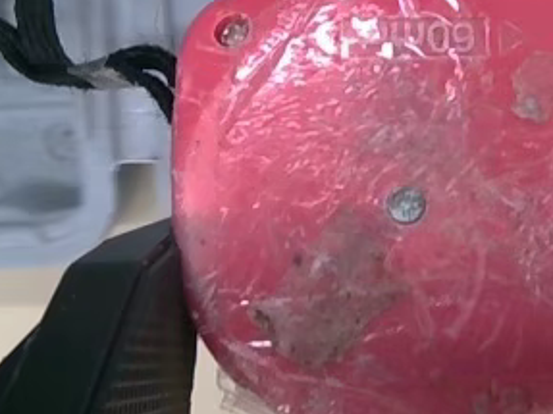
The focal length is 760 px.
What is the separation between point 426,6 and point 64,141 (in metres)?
0.097

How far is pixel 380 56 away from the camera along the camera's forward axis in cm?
8.6

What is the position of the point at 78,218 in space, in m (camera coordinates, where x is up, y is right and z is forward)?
(-0.002, -0.037, 0.148)

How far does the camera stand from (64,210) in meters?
0.154

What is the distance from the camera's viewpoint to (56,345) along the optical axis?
7.1cm

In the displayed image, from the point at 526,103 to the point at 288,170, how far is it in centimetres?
2.9

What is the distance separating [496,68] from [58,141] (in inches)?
4.07

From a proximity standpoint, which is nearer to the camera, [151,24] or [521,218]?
[521,218]

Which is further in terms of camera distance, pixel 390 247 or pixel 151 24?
pixel 151 24

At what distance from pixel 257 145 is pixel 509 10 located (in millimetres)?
33

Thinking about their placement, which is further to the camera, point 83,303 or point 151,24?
point 151,24

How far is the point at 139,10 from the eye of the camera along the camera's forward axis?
144 millimetres

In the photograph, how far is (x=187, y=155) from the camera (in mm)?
90

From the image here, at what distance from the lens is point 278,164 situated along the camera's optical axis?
88 mm

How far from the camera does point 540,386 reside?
0.086m

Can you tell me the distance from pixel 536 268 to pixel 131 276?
0.147 feet

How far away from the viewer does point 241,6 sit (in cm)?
8.9

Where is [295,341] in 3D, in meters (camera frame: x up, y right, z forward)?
(-0.015, 0.002, 0.088)

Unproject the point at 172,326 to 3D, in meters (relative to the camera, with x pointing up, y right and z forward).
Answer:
(-0.013, -0.012, 0.088)

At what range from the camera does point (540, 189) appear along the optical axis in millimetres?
84

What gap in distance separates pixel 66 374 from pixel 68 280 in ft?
0.054
